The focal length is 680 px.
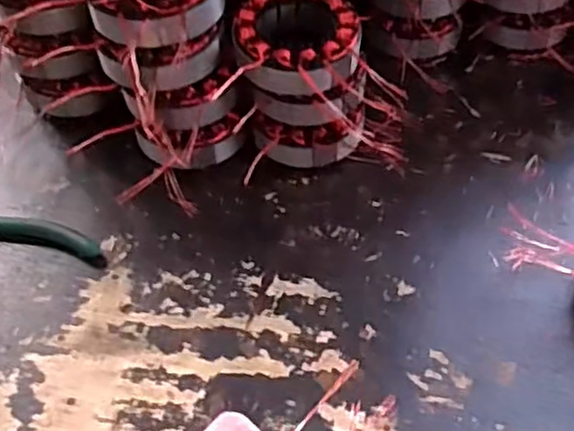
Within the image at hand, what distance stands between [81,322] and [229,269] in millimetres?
101

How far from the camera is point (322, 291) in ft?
1.509

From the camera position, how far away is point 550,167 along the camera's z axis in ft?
1.683

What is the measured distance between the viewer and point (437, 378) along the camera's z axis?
0.419 metres

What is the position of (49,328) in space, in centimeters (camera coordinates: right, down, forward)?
(-15.2, 7.2, 45.2)

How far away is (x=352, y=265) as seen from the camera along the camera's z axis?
0.471 m

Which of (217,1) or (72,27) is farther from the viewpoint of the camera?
(72,27)

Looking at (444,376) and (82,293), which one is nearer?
(444,376)

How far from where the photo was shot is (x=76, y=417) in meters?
0.416

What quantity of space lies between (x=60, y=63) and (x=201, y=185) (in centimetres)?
14.3

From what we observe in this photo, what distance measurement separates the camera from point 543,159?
1.696 ft

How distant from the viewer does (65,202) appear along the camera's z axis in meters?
0.521

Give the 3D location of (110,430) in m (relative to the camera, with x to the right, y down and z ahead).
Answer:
(-0.101, 0.123, 0.409)

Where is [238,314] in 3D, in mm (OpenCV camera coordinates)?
(-31, 64, 453)

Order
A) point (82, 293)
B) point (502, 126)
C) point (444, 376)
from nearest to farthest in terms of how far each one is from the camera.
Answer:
point (444, 376), point (82, 293), point (502, 126)

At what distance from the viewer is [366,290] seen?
1.501 feet

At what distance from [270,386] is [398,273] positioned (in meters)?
0.115

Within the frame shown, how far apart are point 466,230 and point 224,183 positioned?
18.2 cm

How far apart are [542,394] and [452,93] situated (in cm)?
26.1

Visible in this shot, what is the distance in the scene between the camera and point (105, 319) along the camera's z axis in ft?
1.489

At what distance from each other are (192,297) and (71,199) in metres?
0.135

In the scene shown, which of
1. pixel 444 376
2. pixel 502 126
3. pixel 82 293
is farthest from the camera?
pixel 502 126
